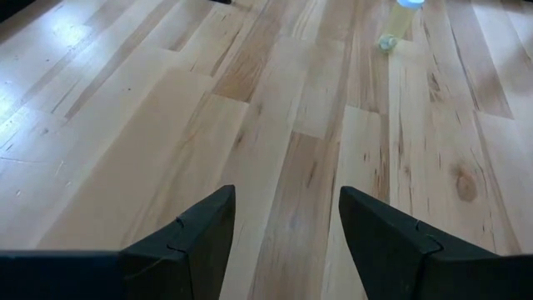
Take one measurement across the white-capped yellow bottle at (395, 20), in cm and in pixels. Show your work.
Physical span ≈ 2.5 cm
Edges: (388, 16), (408, 28)
Span in the image = √((408 - 388)² + (28 - 16)²) = 23 px
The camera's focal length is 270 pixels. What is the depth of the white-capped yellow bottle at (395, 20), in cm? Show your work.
Depth = focal length · physical span / span in the image = 270 · 2.5 / 23 = 29.3 cm
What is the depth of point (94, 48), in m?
0.270
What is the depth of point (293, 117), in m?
0.246
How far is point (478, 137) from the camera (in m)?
0.256
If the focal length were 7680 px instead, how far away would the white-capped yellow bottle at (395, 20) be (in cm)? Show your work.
Depth = focal length · physical span / span in the image = 7680 · 2.5 / 23 = 834.8 cm
